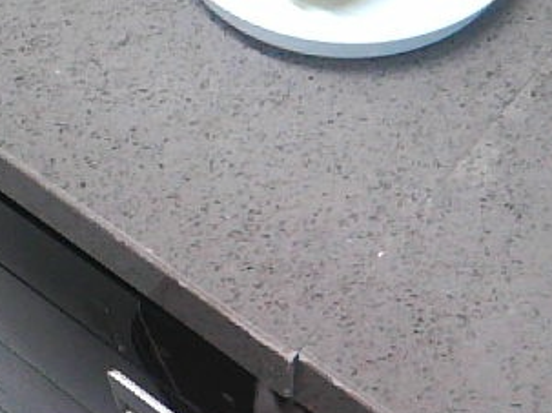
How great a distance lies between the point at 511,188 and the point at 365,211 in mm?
64

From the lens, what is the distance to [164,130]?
404 mm

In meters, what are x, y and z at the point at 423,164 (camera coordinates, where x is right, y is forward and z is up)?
(0.064, 0.395, 0.018)

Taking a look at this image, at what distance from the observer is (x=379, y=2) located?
0.448 metres

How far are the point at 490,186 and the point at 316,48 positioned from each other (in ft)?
0.337

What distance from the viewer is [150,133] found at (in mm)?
402

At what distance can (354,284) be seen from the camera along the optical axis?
36.0cm

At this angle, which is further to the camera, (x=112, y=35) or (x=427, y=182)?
(x=112, y=35)

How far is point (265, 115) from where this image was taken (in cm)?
41.0

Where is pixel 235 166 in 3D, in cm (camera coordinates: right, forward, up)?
(-1.8, 39.3, 1.8)

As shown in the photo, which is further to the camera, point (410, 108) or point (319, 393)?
point (410, 108)

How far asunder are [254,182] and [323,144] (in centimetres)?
3.7

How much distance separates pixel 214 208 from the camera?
0.380 meters

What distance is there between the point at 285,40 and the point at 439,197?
10.5cm

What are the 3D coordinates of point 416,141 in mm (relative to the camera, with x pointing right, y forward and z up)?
(62, 403, 29)

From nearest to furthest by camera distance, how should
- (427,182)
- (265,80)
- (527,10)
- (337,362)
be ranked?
(337,362) → (427,182) → (265,80) → (527,10)

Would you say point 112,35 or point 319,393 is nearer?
point 319,393

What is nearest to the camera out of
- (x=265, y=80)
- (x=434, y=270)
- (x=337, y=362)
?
(x=337, y=362)

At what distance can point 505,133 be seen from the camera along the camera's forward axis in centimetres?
40.6

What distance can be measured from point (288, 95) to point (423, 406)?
15.9cm

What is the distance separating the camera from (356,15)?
443 millimetres

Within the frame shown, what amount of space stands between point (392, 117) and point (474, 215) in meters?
0.061

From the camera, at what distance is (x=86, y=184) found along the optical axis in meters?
0.386
